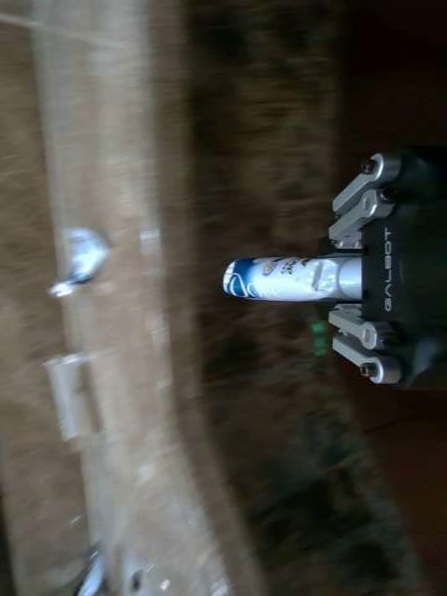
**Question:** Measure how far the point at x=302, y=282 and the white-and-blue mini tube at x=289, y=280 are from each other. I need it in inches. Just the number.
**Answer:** 0.4

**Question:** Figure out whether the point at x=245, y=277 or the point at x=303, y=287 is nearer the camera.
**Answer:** point at x=303, y=287

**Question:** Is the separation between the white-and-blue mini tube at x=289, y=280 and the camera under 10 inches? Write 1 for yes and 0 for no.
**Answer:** 1

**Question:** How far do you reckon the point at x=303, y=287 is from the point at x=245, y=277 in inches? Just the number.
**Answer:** 1.9

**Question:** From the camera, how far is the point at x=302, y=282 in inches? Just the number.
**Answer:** 8.3

